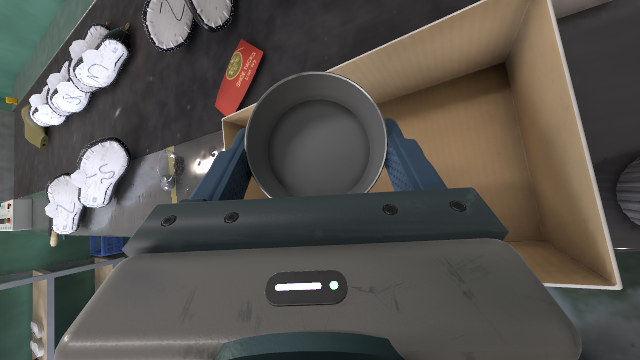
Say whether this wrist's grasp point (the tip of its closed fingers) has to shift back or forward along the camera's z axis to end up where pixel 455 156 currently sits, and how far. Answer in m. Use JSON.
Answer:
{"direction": "forward", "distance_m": 0.099}

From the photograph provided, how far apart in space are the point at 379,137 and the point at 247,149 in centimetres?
8.1

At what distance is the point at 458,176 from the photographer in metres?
0.26

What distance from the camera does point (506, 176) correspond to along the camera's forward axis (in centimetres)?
23.7

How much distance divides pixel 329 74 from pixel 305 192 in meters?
0.08

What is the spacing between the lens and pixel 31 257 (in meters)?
2.02

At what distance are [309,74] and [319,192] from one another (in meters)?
0.08

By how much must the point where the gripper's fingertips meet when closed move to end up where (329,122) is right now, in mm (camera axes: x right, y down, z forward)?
(9, -12, 11)

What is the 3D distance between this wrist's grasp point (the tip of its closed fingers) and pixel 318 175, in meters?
0.03

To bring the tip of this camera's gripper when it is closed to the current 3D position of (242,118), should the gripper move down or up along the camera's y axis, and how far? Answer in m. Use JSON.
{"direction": "up", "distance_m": 0.049}

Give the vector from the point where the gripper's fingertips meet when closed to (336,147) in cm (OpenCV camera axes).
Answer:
(1.4, 0.6, 1.1)

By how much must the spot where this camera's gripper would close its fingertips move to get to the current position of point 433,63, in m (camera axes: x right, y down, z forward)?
(0.113, -0.084, 0.065)

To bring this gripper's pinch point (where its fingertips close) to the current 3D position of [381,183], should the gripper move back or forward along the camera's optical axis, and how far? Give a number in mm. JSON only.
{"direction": "forward", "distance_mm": 141}

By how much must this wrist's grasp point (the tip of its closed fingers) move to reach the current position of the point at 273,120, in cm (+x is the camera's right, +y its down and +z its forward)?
(-3.2, -1.3, 0.6)

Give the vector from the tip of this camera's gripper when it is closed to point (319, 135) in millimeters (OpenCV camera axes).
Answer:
(2, -3, 12)

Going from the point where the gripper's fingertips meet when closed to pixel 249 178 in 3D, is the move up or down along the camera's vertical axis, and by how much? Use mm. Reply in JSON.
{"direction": "down", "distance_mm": 30}

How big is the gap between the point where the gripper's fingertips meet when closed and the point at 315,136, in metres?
0.01

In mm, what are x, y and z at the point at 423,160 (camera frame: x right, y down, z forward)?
(51, -10, 112)

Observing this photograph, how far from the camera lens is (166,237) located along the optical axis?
0.07 meters

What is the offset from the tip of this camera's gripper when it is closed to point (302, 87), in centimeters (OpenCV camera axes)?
(-0.9, -3.0, -1.1)
